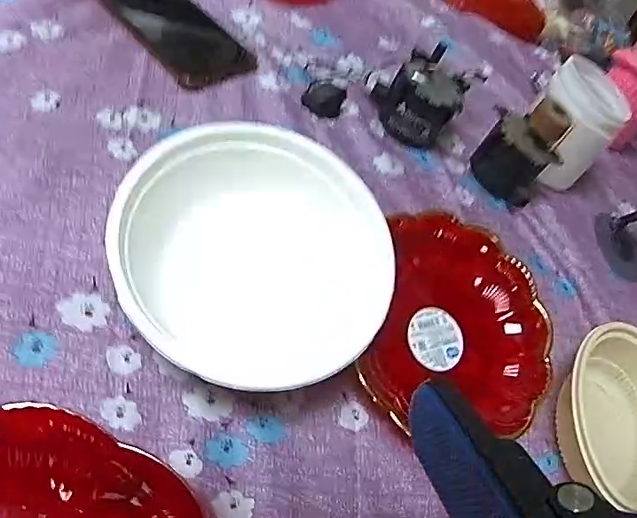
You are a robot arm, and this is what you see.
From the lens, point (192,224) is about 31.2 cm away.
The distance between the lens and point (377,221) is 30.7 cm.
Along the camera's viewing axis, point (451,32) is 58.2 cm out.
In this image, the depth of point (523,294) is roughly 37.1 cm.
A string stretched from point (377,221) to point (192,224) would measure 10.7 cm.
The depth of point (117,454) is 20.7 cm.
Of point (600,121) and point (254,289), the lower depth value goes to point (254,289).
